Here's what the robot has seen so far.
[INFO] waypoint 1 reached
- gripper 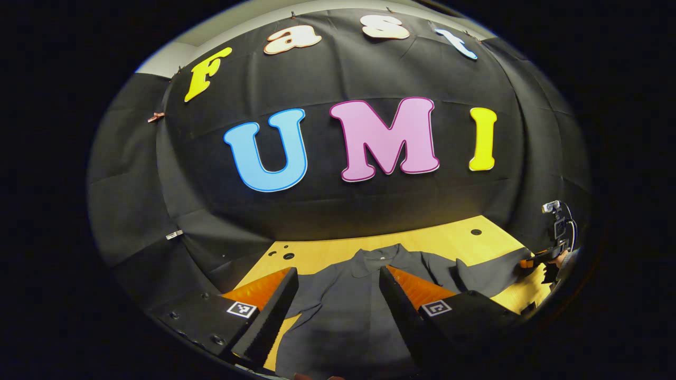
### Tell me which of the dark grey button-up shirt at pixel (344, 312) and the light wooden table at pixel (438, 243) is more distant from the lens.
Farther: the light wooden table

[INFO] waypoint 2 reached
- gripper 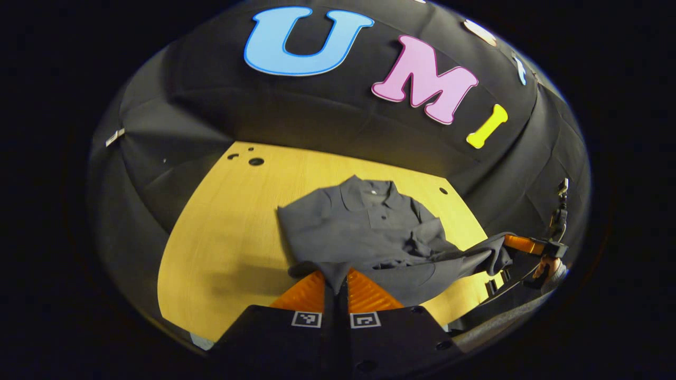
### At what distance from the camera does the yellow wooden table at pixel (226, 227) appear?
Depth: 0.345 metres.

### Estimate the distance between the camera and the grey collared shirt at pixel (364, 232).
Approximately 0.413 metres.

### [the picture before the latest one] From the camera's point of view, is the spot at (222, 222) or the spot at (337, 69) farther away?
The spot at (222, 222), by depth.

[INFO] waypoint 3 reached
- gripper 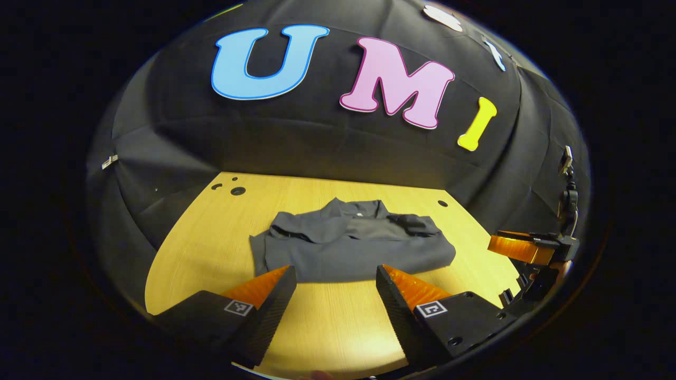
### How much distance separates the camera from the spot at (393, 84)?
Maybe 0.362 metres.

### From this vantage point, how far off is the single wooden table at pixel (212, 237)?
Estimated at 0.335 metres.

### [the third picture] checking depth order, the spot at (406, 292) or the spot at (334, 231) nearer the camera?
Going with the spot at (406, 292).

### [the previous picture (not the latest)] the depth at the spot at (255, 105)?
About 0.409 metres from the camera.

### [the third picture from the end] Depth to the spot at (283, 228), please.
Somewhere near 0.727 metres.

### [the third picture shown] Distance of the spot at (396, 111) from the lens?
That's 0.437 metres.

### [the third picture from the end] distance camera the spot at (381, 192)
Maybe 0.617 metres.

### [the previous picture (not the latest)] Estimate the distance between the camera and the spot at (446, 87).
I'd estimate 0.350 metres.

